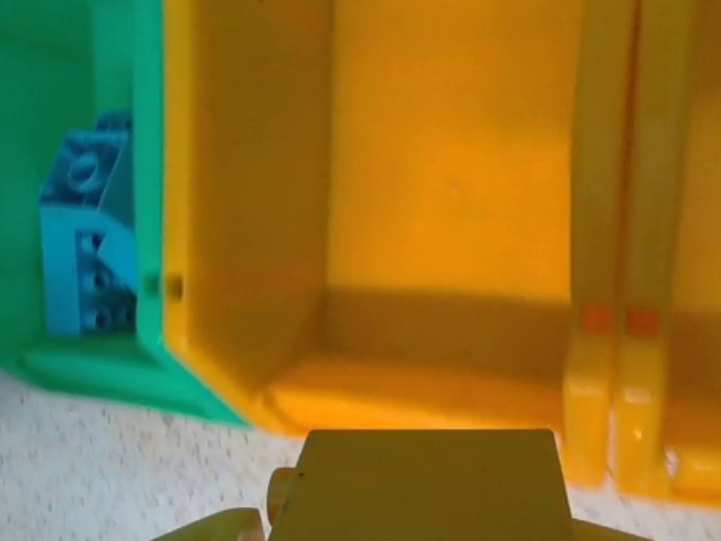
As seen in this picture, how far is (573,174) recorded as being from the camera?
0.432 feet

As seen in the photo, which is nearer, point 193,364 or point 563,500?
point 563,500

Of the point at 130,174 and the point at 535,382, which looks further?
the point at 130,174

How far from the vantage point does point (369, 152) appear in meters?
0.233

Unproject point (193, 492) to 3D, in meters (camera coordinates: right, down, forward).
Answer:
(-0.076, 0.101, 0.282)

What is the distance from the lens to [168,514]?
29.0 centimetres

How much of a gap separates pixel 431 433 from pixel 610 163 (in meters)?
0.071

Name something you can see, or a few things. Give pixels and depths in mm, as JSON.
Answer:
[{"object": "yellow brick", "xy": [423, 509], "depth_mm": 78}]

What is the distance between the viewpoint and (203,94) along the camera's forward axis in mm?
174

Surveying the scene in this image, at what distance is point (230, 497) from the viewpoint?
0.273 meters

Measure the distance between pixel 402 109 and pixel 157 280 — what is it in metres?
0.105

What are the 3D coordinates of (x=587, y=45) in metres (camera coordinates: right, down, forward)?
(0.047, -0.047, 0.130)

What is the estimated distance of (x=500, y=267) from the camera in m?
0.214

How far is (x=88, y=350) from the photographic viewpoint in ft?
0.826

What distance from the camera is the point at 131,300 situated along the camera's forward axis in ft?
0.909

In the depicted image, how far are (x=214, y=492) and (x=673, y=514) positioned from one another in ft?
0.621

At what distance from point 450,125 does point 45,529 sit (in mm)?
292

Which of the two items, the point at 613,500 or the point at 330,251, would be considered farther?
the point at 330,251
